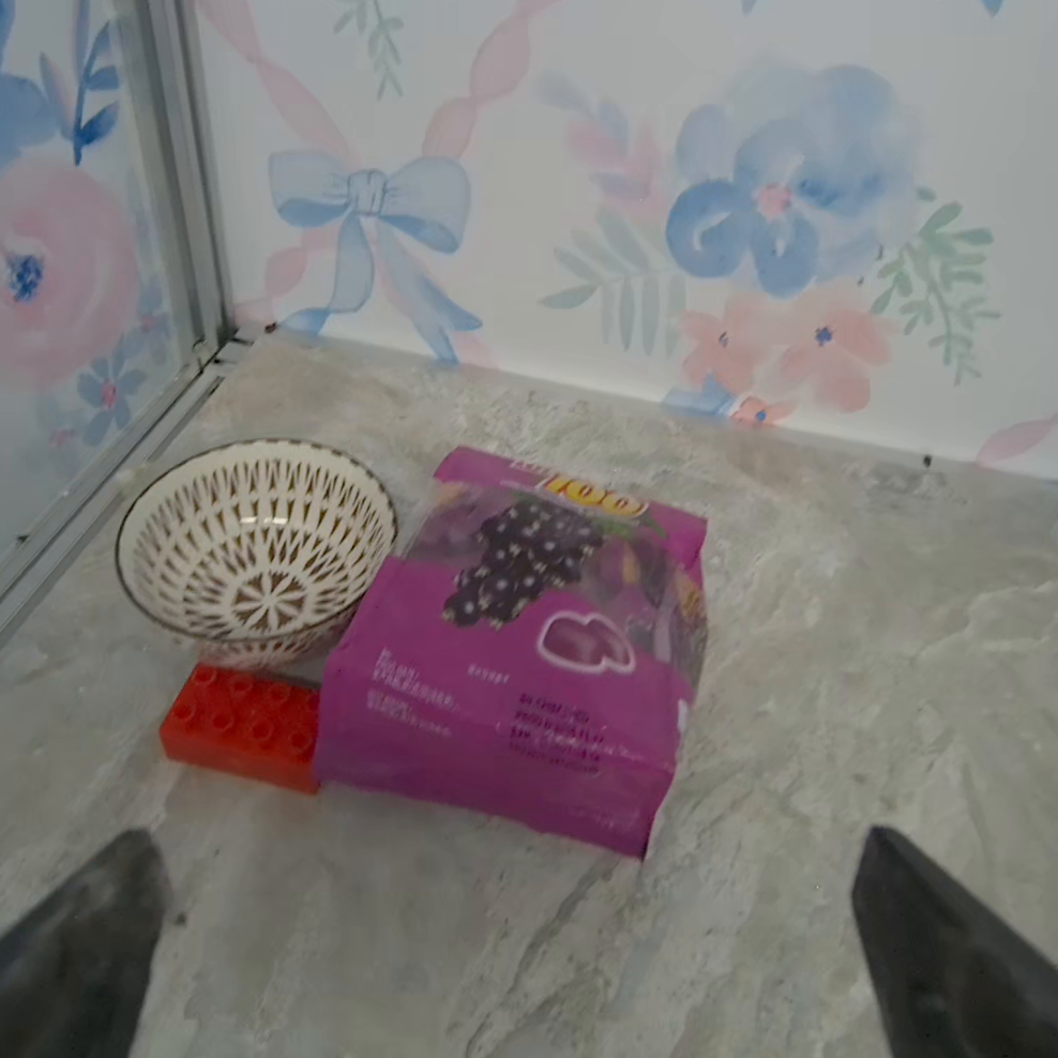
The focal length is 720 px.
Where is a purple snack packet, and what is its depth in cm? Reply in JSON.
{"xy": [513, 676], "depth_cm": 26.0}
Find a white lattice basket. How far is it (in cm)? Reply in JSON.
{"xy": [255, 561], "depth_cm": 34.6}
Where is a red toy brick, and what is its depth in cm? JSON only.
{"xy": [238, 727], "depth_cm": 28.5}
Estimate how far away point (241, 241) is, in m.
0.536
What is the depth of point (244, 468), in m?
0.347
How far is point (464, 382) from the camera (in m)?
0.514
